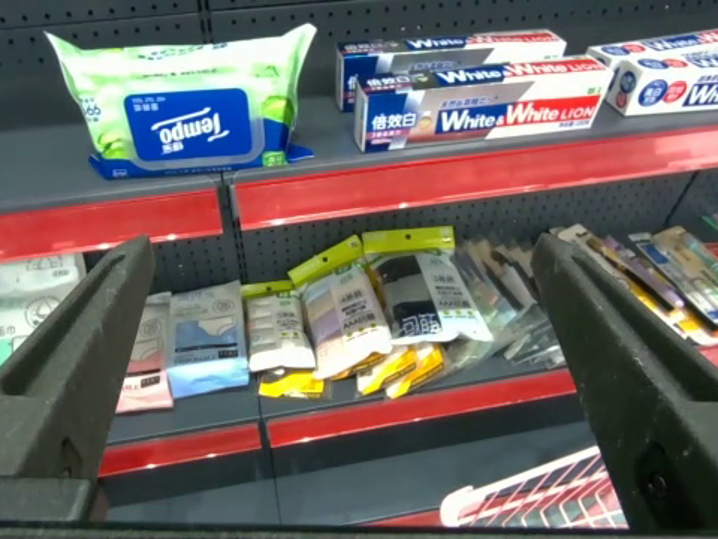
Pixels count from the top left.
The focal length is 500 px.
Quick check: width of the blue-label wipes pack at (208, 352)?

10.9 centimetres.

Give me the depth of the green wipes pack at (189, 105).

39.0 centimetres.

